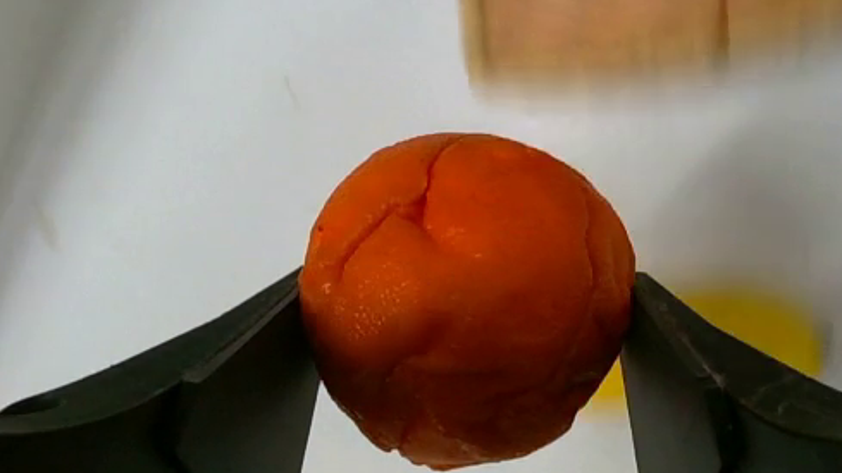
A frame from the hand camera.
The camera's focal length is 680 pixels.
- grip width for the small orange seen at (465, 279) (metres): 0.05
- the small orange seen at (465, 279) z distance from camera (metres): 0.10
